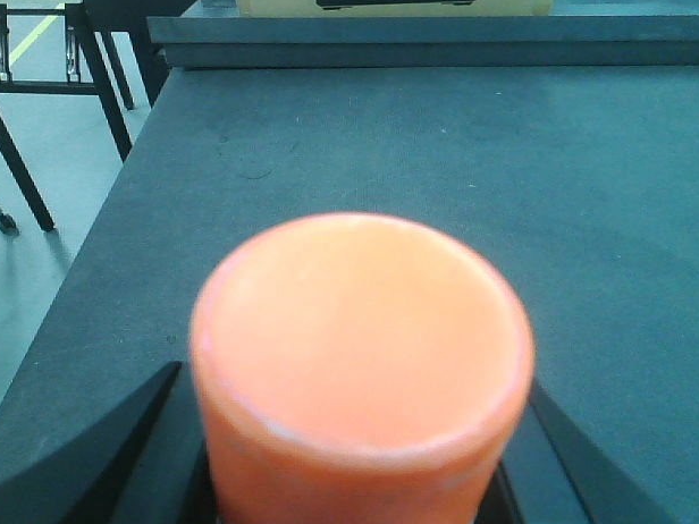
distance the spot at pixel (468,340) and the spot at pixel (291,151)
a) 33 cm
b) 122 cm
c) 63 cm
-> c
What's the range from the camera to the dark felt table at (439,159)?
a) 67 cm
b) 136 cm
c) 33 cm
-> a
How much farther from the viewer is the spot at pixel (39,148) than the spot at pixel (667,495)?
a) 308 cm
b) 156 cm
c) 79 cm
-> b
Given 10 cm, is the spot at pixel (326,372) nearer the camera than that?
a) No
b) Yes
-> b
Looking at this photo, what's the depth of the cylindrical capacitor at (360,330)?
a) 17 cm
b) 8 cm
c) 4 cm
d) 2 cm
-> b
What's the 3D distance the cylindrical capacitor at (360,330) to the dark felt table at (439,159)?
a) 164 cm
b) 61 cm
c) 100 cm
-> b
